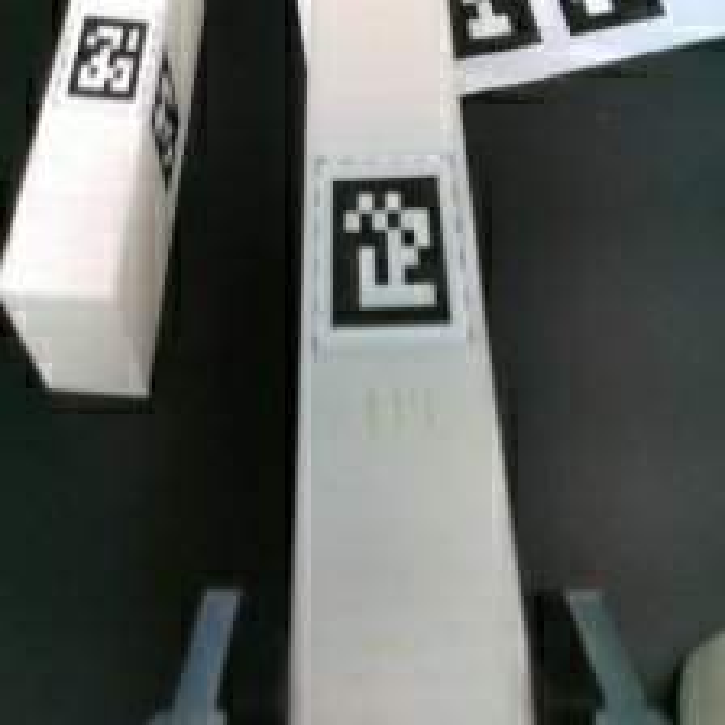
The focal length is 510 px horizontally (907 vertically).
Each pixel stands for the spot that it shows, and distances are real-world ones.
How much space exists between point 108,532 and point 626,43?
0.22 m

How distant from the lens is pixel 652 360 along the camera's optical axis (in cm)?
17.4

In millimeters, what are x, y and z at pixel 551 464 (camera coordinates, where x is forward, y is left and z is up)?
(161, -58, -19)

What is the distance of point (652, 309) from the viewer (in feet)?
0.59

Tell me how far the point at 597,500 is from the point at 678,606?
2.7 cm

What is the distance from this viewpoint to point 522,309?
177 mm

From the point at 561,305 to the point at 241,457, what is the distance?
0.11 m

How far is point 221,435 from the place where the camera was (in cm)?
15.7

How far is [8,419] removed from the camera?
15.4 centimetres

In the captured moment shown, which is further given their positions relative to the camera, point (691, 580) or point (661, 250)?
point (661, 250)

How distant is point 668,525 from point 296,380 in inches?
4.64

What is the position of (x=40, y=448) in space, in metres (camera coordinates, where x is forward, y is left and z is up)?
(0.152, 0.097, -0.015)

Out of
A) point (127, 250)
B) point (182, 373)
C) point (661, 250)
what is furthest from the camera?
point (661, 250)

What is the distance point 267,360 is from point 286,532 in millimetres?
33

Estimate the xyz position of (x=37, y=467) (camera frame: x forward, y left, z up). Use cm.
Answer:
(15.0, 9.7, -1.8)

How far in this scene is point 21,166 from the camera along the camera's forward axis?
0.18 meters

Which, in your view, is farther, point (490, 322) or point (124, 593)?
point (490, 322)

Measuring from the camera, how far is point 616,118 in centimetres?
20.6

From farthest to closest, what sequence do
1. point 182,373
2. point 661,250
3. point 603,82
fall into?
point 603,82, point 661,250, point 182,373

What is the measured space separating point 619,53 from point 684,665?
5.61 inches

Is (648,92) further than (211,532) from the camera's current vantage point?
Yes

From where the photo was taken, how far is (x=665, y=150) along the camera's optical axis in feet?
0.67

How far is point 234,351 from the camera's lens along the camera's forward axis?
165 mm
